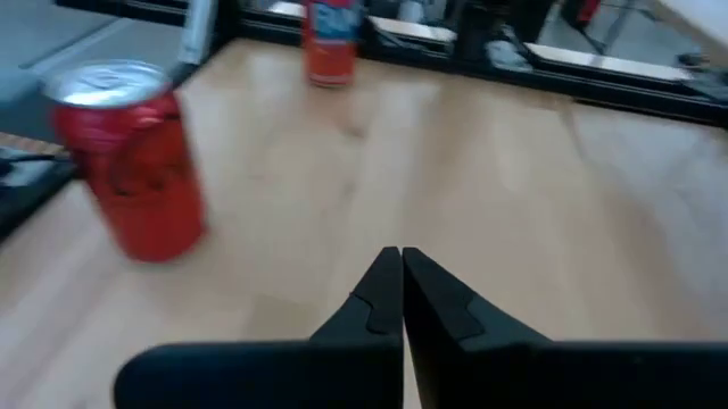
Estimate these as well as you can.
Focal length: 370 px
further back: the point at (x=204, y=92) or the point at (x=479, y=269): the point at (x=204, y=92)
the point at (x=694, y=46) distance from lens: 31.6 centimeters
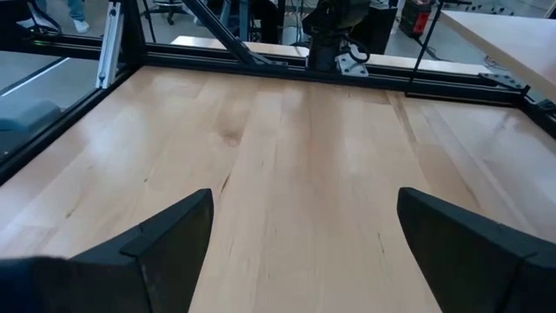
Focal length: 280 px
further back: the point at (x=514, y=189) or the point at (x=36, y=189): the point at (x=514, y=189)
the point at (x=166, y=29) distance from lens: 298.6 centimeters
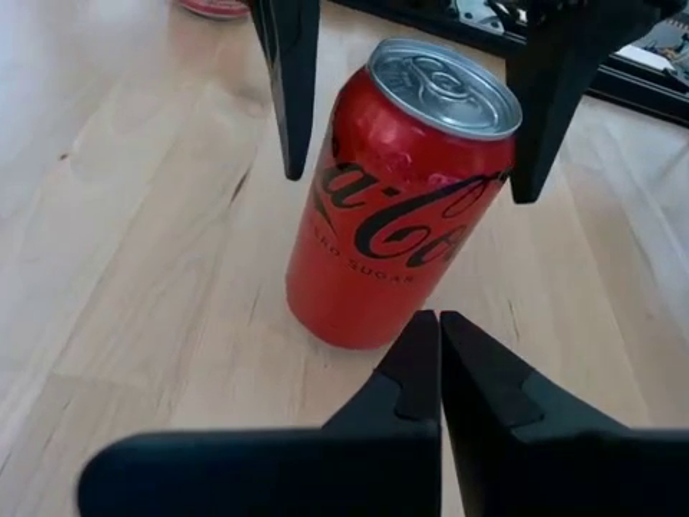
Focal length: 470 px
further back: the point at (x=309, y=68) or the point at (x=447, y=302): the point at (x=447, y=302)
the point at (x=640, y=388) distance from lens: 24.4 centimeters
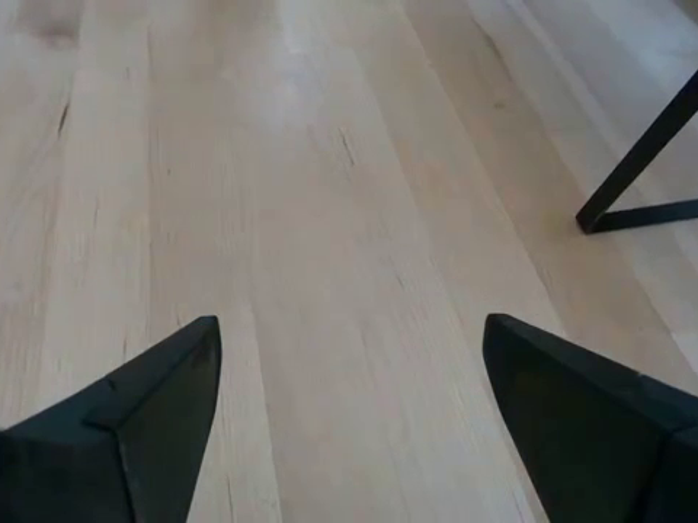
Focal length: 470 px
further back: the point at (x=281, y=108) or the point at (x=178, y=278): the point at (x=281, y=108)
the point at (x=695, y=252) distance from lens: 25.7 centimeters
